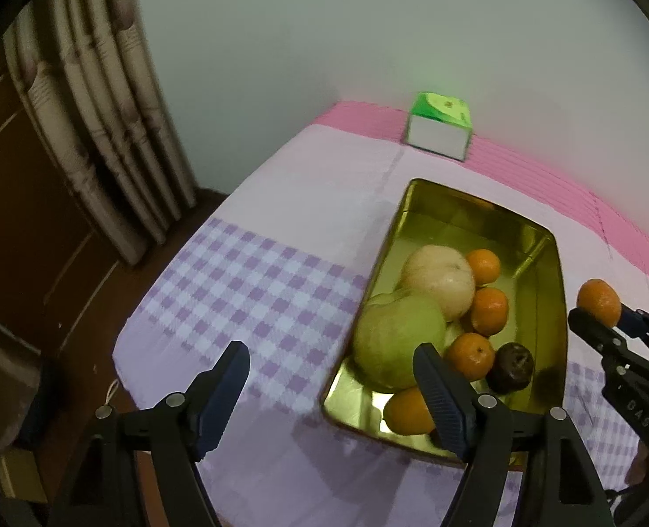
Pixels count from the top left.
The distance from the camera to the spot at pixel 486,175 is 345 mm.
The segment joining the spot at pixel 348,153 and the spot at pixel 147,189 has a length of 827 mm.
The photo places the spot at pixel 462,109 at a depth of 351 mm.
